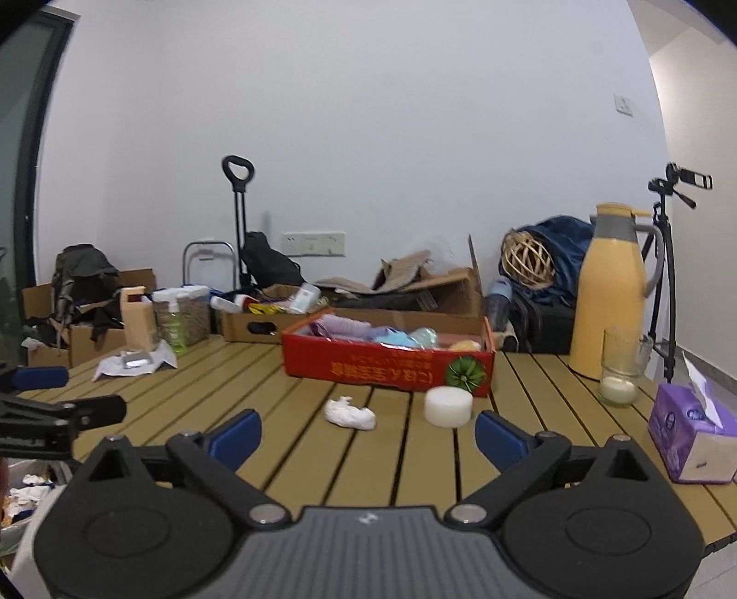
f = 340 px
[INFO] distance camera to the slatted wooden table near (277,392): 48.6 centimetres.
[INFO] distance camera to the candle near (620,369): 39.9 centimetres.
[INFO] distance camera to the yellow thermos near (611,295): 46.4 centimetres.
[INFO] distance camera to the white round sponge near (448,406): 38.8 centimetres.
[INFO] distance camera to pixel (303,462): 32.7 centimetres.
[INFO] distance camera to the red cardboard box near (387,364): 48.9 centimetres.
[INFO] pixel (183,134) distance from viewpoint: 121.2 centimetres.
